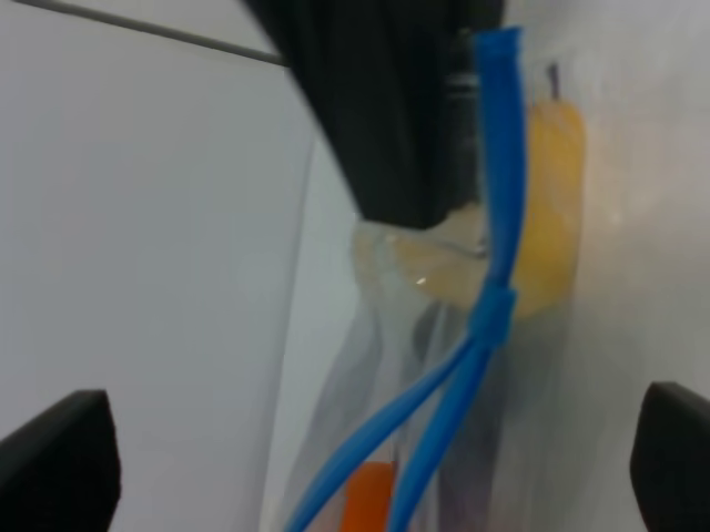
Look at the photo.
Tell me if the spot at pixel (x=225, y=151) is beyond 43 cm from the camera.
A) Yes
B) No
A) Yes
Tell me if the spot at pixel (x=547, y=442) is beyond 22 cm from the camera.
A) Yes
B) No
A) Yes
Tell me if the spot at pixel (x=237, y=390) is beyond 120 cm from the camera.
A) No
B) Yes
A) No
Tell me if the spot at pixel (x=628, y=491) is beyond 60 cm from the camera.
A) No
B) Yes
A) No
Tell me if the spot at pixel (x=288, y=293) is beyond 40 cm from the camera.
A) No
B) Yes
B) Yes
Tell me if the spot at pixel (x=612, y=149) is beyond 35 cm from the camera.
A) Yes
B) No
B) No
